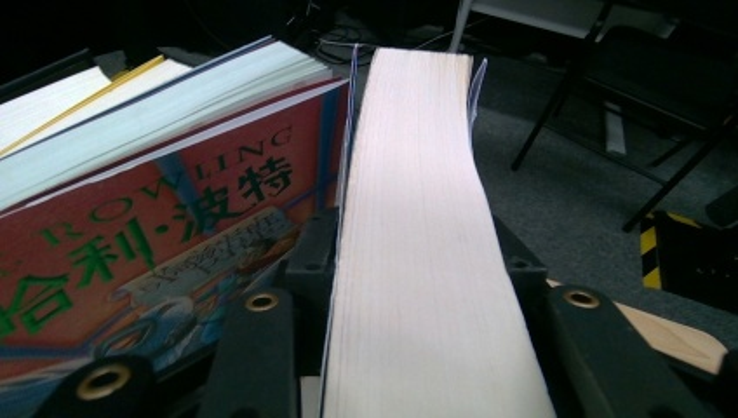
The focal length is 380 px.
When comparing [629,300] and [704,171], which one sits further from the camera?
[704,171]

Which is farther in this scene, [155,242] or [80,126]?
[155,242]

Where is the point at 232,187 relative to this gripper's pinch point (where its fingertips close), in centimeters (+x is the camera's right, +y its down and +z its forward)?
(-6.2, -1.5, 3.6)

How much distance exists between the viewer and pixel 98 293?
5.33 inches

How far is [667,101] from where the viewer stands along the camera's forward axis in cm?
103.9

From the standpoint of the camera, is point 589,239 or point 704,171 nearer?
point 589,239

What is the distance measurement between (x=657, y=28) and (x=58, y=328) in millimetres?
1932

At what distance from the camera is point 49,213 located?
105 millimetres

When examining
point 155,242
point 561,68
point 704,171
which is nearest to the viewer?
point 155,242

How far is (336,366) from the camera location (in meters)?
0.06

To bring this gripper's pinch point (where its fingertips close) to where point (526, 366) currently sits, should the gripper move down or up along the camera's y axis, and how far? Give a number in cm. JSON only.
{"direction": "down", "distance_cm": 2.0}

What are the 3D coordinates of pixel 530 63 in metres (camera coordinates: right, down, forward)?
(0.810, -0.729, 1.887)

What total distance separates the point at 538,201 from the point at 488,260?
1.37m

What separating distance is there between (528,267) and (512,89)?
1856 millimetres

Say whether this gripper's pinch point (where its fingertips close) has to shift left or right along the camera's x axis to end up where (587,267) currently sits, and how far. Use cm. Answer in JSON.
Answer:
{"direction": "right", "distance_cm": 67.3}

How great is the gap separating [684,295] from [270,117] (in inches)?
56.05

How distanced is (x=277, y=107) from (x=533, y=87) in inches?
74.04

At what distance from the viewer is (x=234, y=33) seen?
56.45 inches

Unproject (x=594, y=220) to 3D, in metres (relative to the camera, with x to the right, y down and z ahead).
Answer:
(0.777, 0.039, 1.294)

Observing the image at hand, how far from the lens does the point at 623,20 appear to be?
1.44 m

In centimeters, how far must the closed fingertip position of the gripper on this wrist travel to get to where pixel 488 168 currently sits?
136.5

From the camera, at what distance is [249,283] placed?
0.692 ft

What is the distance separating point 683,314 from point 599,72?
0.75m

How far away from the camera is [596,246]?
122.6cm

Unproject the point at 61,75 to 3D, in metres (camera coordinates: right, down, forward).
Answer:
(-0.150, -0.065, 0.184)

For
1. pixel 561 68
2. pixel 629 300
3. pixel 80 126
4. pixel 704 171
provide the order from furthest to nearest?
1. pixel 561 68
2. pixel 704 171
3. pixel 629 300
4. pixel 80 126

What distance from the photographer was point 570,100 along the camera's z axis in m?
1.71
